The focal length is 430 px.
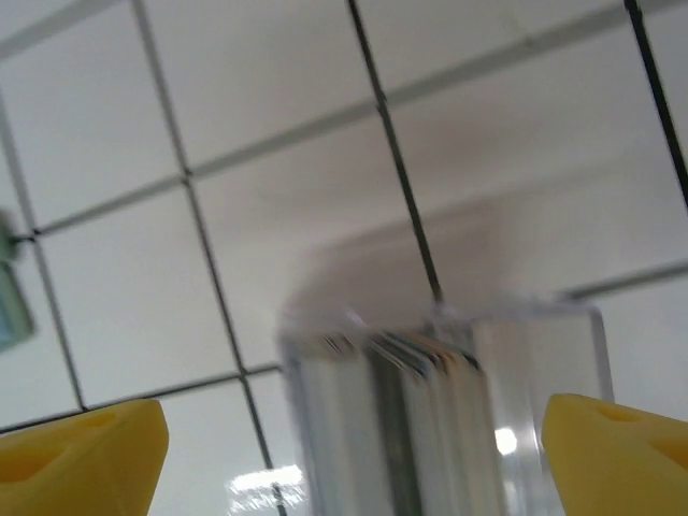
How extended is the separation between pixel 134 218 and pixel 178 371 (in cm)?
8.1

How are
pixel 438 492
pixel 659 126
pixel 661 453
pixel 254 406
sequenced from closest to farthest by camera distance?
pixel 661 453, pixel 438 492, pixel 659 126, pixel 254 406

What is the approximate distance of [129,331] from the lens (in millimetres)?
220

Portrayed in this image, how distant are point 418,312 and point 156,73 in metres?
0.172

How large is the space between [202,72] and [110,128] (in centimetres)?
5.8

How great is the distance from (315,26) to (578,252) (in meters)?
0.149

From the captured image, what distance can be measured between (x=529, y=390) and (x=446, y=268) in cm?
6.1

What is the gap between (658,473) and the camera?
0.060m

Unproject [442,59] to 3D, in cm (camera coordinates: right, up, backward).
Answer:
(4.1, 8.5, -17.7)

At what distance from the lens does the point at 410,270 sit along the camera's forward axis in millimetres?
185

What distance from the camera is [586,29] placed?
164mm

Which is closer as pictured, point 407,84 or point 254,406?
point 407,84

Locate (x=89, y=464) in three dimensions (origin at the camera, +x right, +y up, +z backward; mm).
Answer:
(-41, -32, -67)

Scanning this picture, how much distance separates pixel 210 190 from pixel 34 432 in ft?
0.479

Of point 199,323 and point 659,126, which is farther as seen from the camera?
point 199,323

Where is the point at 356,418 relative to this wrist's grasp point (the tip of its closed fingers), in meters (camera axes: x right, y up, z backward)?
(0.002, -0.016, -0.043)

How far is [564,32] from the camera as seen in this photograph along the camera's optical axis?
166mm

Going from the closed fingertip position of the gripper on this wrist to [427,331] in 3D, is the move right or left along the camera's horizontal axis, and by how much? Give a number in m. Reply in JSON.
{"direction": "right", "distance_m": 0.034}

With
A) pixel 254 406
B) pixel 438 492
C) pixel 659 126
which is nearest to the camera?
pixel 438 492

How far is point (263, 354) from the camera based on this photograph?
7.99 inches

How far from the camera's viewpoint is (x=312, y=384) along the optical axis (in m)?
0.141

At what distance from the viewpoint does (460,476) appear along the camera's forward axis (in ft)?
0.429

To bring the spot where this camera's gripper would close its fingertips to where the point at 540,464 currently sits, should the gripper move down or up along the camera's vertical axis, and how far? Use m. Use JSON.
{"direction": "down", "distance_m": 0.050}

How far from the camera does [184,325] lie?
0.212m

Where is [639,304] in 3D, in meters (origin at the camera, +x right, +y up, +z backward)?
(0.116, -0.017, -0.165)

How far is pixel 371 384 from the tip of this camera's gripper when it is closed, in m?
0.042

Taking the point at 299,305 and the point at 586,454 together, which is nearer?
the point at 586,454
